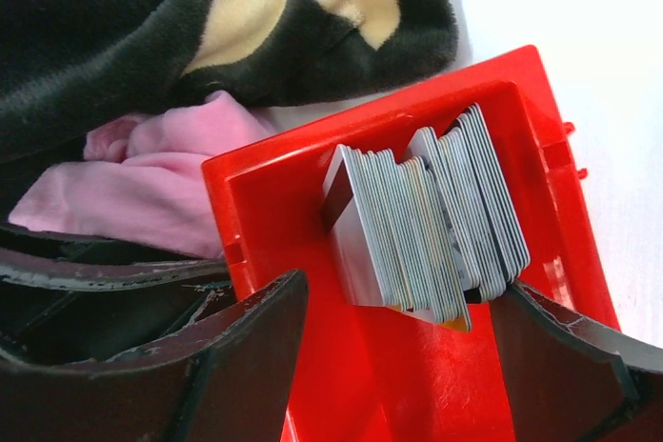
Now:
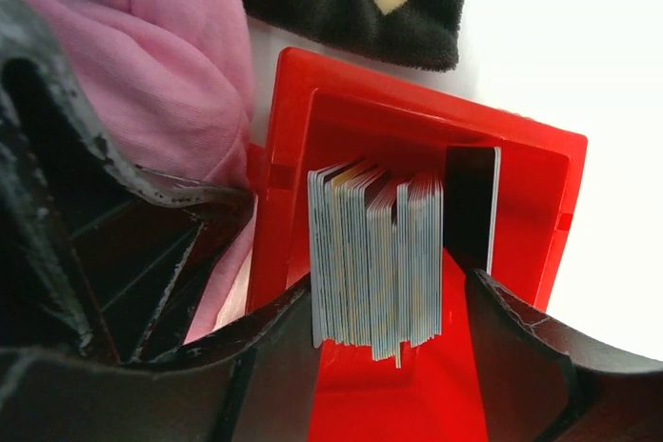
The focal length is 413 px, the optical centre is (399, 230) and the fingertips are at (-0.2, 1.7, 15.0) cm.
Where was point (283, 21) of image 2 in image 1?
[298, 99]
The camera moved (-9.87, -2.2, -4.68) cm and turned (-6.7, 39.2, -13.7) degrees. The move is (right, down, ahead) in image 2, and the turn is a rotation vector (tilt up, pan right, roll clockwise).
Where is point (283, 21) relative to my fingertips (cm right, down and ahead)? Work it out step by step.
Match in image 1: (298, 99)
Lens distortion: small
Corrected for the turn = (298, 99) rotated by (6.7, -39.2, 13.7) degrees = (-88, -136)
Parallax in x = -88 - 283 = -371 px
Pixels from centre = -88 - 399 = -487 px
Depth = (focal length × move right - pixels from centre × move ahead) / parallax = (413 × (-9.87) - (-487) × (-4.68)) / (-371) = (-4076.31 - 2279.16) / (-371) = -6355.47 / (-371) = 17.1 cm
Right of the camera = (x - centre x) × depth / focal length = (283 - 399) × 17.1 / 413 = -4.8 cm
Down from the camera = (y - centre y) × depth / focal length = (21 - 230) × 17.1 / 413 = -8.7 cm
From the fingertips = (right, down, depth) - fingertips = (-4.8, -8.7, 17.1) - (-0.2, 1.7, 15.0) = (-4.6, -10.4, 2.1) cm
Would closing now pinch that exact spot? no
